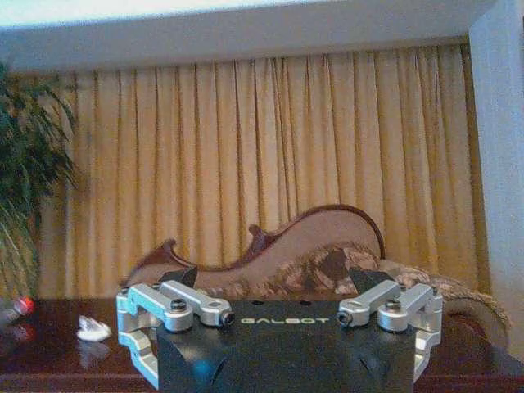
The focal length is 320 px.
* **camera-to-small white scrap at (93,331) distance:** 58.9 centimetres.
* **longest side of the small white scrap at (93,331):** 5.5 centimetres.
